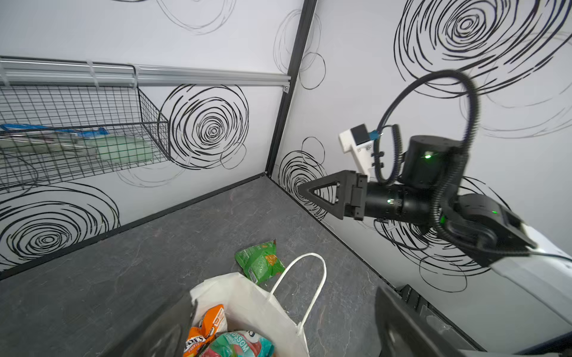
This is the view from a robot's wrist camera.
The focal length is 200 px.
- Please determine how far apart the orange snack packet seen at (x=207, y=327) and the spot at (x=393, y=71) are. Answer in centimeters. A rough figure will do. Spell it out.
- seventy-four centimetres
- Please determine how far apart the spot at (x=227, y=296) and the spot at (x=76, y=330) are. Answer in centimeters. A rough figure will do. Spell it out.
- thirty-four centimetres
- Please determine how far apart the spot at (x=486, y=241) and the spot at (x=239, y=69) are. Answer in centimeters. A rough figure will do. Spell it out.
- sixty-eight centimetres
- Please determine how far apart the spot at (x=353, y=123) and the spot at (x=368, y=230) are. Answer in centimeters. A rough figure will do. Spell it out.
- thirty-eight centimetres
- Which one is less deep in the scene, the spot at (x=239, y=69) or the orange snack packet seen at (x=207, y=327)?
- the orange snack packet seen at (x=207, y=327)
